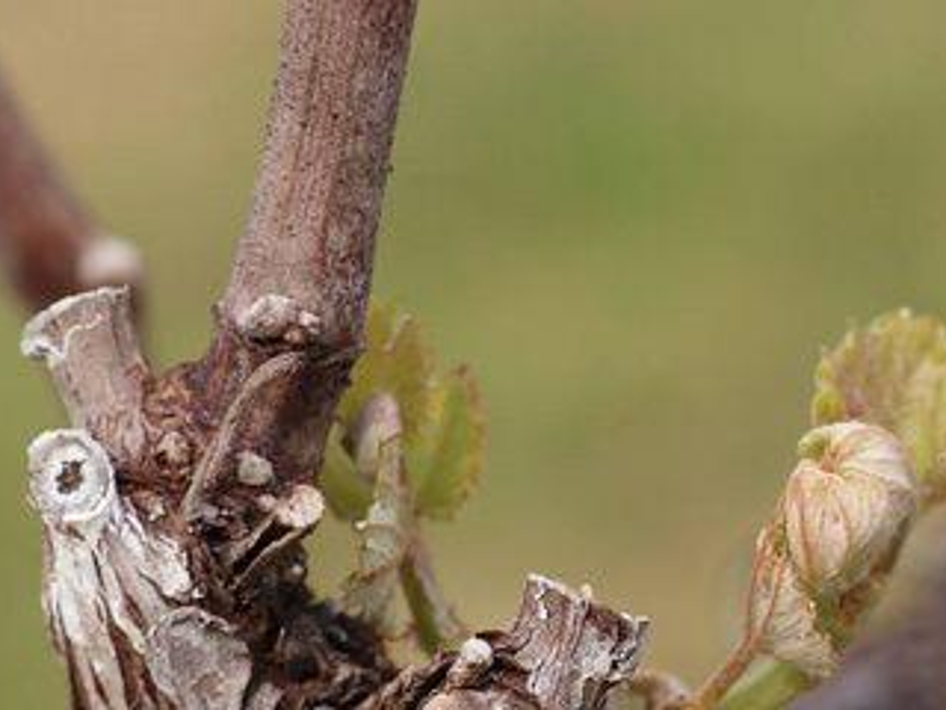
**How far is the green leaf at (x=938, y=400) from where the picture was taken?**
27.3 cm.

**I want to know how far the thin stem at (x=427, y=602) is from the camera.**
26.7 cm.

**How far into the scene is the unfurling bud at (x=832, y=542), counting from the camera?**
25.0 cm.

